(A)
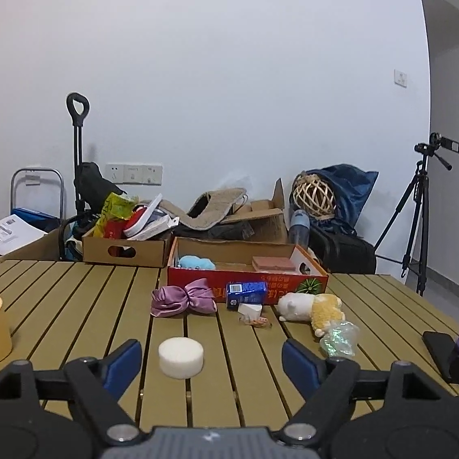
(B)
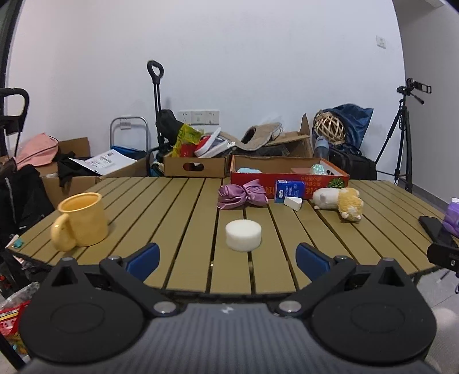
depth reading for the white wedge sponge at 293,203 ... 19.6 inches
